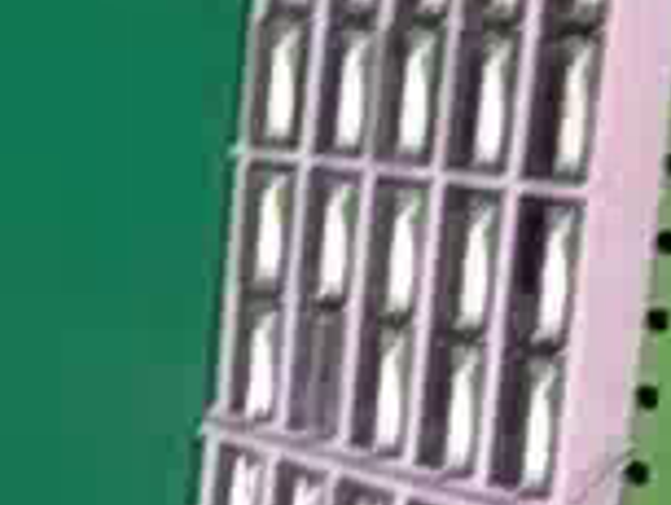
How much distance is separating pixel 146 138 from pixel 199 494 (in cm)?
22.5

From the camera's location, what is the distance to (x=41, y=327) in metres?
0.487

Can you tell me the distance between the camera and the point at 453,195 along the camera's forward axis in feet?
1.650

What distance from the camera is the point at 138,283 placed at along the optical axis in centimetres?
52.9

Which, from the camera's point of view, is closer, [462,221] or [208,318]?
[462,221]

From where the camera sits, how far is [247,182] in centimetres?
56.5

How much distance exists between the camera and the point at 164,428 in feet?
1.858

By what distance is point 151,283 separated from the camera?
53.7 centimetres

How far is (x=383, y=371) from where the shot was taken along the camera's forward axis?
0.525 metres

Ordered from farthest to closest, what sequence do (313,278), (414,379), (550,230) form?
(313,278) → (414,379) → (550,230)

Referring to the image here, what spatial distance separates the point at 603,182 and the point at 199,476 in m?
0.302

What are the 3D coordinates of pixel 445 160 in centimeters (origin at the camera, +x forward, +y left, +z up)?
(50.0, -5.8, 4.9)

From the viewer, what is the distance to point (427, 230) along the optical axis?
50.8 cm

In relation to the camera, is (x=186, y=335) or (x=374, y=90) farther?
(x=186, y=335)

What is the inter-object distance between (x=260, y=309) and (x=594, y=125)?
0.221 m

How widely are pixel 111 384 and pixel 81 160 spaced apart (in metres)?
0.130

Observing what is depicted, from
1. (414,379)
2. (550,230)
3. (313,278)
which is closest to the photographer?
(550,230)

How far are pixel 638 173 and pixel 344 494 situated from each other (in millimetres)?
247

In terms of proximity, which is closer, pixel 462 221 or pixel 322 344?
pixel 462 221

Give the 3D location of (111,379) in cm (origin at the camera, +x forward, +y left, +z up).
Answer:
(53.0, 12.3, -6.9)

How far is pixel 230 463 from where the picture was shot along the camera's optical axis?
579 millimetres

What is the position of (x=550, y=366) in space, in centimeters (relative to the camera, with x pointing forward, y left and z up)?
(47.7, -10.8, -5.7)

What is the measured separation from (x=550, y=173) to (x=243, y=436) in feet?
0.790
